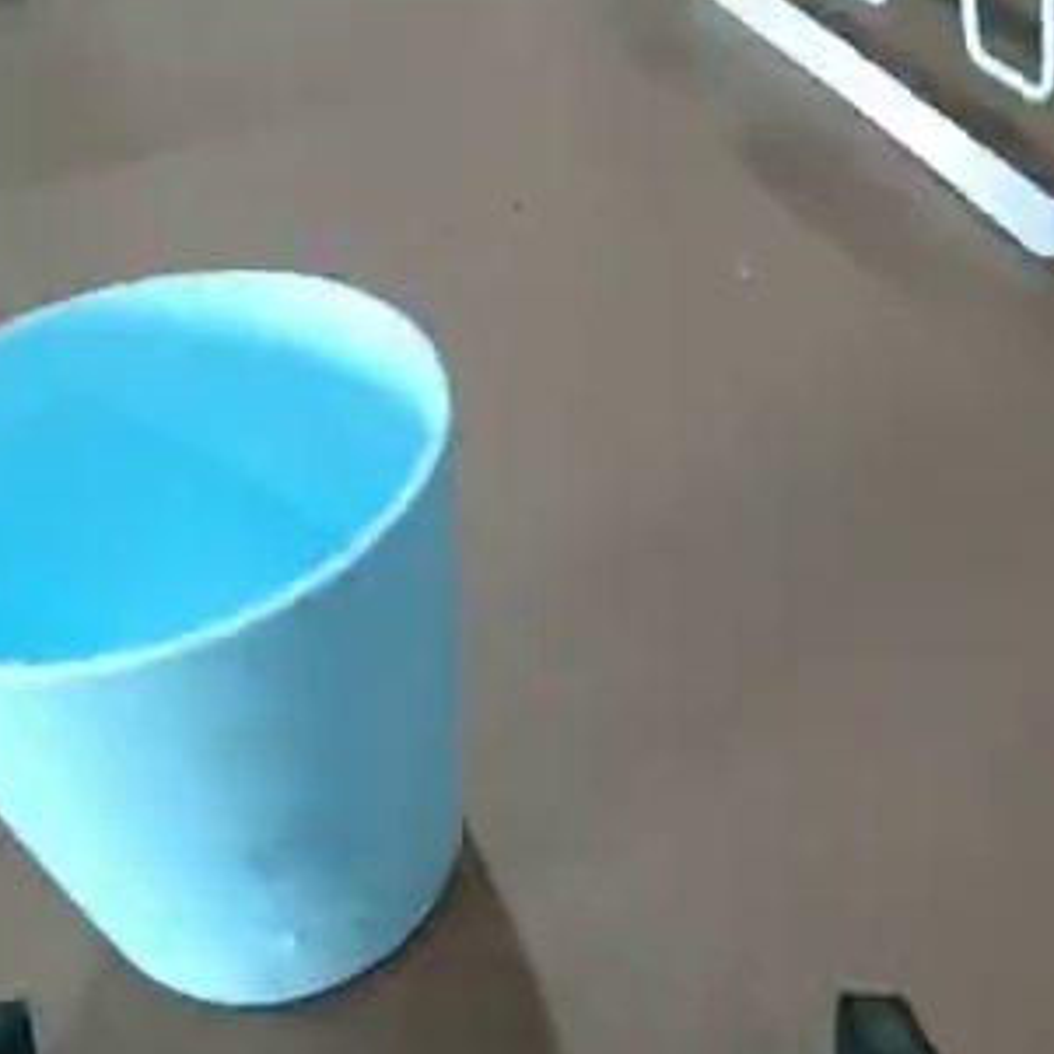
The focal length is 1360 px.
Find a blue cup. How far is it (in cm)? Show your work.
Location: (134, 544)
Endpoints: (121, 287), (142, 969)
Size in pixels = √((142 - 121)² + (969 - 287)²) = 682 px
Real size ≈ 9.4 cm
Distance = focal length × real size / size in pixels = 1360 × 9.4 / 682 = 18.7 cm
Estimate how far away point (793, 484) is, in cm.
27.3
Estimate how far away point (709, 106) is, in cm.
40.9
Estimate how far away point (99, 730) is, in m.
0.139
